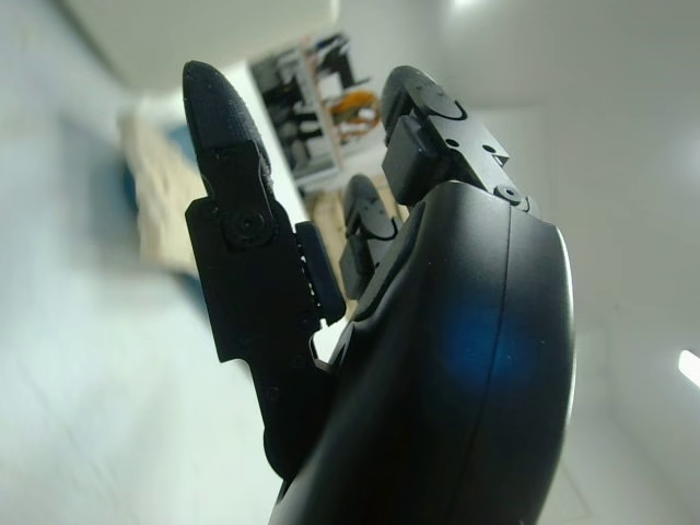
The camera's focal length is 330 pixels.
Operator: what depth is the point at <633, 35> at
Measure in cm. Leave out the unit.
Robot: 188.6
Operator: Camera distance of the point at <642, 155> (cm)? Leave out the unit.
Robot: 203.1
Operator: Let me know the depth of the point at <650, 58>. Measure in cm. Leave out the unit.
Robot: 184.0
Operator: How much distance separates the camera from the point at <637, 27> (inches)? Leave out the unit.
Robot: 72.9
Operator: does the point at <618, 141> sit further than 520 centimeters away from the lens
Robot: No
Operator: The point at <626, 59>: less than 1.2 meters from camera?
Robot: No
